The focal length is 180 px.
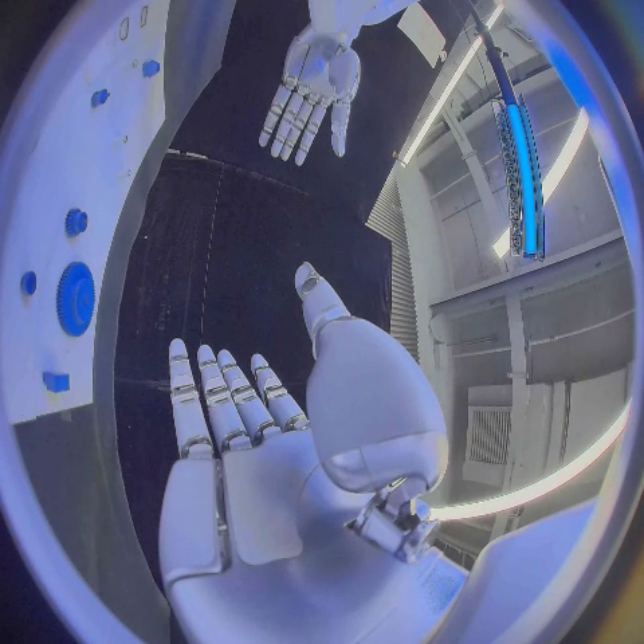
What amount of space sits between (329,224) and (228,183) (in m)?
0.582

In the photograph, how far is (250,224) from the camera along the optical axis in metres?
0.803

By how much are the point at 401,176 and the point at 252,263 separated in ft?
6.999

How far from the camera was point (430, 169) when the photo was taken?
210.7 centimetres

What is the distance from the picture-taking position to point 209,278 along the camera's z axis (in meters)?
0.716

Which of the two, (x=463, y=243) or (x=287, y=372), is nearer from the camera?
(x=287, y=372)

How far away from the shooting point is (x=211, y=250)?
723mm

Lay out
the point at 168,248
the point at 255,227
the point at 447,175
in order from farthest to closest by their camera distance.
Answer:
the point at 447,175 → the point at 255,227 → the point at 168,248

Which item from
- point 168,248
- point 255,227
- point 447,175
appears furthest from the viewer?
point 447,175

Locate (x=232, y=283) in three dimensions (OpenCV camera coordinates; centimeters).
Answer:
(-37.7, -13.8, 76.1)

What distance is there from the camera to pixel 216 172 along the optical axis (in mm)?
722

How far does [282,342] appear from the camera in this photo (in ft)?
2.728

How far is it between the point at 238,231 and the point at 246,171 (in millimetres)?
294

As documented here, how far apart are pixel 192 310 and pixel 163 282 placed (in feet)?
0.558

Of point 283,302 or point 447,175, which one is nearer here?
point 283,302

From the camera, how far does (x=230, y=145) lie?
0.675 m

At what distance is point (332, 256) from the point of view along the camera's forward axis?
98.0cm

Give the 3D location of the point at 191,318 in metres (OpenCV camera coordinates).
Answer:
(-0.539, -0.011, 0.671)

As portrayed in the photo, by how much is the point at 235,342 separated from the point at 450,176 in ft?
10.405

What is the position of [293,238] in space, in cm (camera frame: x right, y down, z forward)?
(-11.9, -34.9, 89.8)

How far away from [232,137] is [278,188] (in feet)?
1.084

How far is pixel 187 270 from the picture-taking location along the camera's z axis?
0.665 m

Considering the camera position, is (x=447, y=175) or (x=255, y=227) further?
(x=447, y=175)
